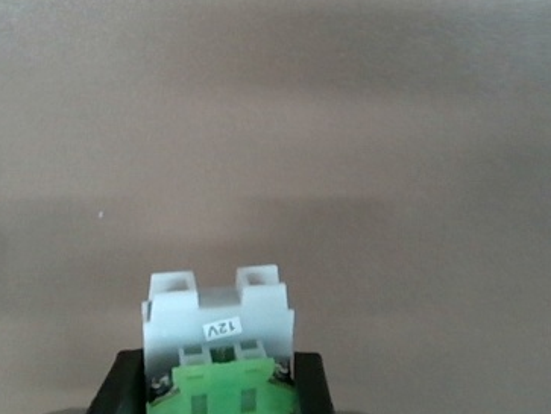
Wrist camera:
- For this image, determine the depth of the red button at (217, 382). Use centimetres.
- Roughly 14.2 centimetres
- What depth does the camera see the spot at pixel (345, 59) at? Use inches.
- Roughly 8.7 inches
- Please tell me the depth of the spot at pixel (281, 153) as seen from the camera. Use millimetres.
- Roughly 230 millimetres
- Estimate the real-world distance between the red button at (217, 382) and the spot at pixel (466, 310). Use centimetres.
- Roughly 15.7 centimetres
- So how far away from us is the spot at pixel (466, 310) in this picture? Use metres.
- Roughly 0.265 metres
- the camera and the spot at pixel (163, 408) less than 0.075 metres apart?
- No
